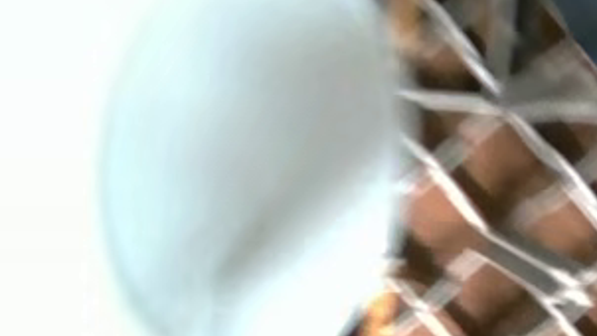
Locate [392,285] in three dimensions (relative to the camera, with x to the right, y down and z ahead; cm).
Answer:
(3.7, 4.7, 25.1)

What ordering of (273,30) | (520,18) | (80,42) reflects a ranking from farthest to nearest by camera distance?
(520,18) → (273,30) → (80,42)

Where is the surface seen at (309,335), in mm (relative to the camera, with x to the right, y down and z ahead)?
(2, 35, 133)

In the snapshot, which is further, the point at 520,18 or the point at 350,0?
the point at 520,18

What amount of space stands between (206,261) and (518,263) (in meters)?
0.122

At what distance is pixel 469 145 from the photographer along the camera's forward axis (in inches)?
9.91

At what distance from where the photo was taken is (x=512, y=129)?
0.249 meters

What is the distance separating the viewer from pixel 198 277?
0.374ft

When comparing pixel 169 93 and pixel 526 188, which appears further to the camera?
pixel 526 188

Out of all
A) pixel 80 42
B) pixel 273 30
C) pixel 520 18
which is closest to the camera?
pixel 80 42

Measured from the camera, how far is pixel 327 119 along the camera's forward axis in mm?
133

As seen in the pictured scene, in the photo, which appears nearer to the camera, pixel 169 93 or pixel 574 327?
pixel 169 93

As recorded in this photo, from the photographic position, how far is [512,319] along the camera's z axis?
0.256 m

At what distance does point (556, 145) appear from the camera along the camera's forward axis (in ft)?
0.812

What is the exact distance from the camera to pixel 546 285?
174mm

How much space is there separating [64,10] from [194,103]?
0.96 inches

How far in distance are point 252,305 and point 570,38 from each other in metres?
0.179

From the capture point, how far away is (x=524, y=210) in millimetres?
251

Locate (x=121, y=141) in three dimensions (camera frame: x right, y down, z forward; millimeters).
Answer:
(-27, -4, 101)

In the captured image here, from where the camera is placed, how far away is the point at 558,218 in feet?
0.830

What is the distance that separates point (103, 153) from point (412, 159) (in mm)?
166

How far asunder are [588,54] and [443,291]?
11.0cm
